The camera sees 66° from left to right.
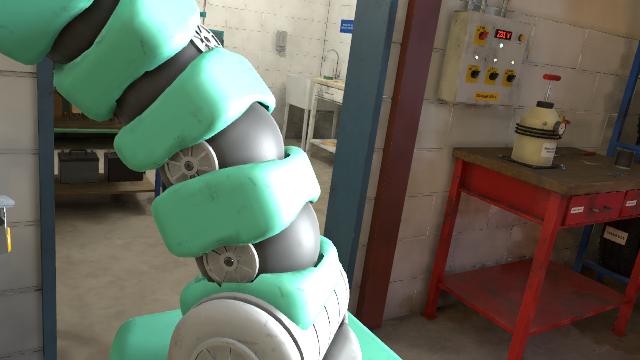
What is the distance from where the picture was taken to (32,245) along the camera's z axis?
59.74 inches

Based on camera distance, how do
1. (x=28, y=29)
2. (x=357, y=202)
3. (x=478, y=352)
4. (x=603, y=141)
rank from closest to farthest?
(x=28, y=29), (x=357, y=202), (x=478, y=352), (x=603, y=141)

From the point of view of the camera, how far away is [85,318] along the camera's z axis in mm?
2188

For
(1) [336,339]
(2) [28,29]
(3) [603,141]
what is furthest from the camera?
(3) [603,141]

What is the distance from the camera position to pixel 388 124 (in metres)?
2.114

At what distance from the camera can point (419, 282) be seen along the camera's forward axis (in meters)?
2.550

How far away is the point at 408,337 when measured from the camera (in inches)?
93.65

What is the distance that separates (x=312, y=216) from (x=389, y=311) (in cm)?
223.1

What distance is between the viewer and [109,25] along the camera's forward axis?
32.0cm

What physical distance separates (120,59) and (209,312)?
177mm

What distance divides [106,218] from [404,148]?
6.994 ft

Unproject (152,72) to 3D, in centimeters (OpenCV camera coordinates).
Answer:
(-11.4, -7.3, 33.9)

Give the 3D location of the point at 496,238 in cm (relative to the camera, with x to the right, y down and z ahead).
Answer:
(99.1, 32.9, 279.1)

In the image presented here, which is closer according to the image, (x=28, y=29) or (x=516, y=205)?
(x=28, y=29)

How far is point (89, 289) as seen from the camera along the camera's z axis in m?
2.418

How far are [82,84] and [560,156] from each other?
2.550 metres

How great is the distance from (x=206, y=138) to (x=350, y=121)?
186.6 cm

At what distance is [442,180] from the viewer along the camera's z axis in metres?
2.407

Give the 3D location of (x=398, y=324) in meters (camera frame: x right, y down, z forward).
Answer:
(0.392, 0.721, 2.480)

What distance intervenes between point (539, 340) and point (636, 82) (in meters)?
1.555

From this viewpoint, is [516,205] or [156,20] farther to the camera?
[516,205]

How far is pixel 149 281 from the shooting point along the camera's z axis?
2566 millimetres
